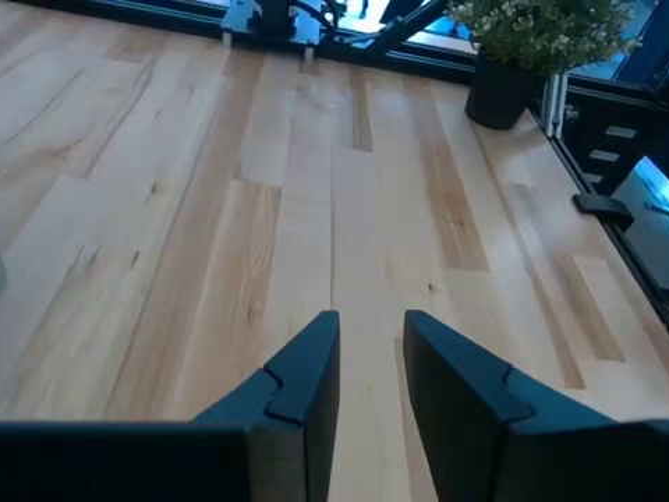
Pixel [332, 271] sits 0.336 metres from the camera.
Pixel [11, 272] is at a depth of 0.284 metres.
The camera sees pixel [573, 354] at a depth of 0.321 metres.
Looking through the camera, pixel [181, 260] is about 0.317 metres away.
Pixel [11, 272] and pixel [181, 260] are 0.104 metres apart.
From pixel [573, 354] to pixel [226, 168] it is 0.315 metres.
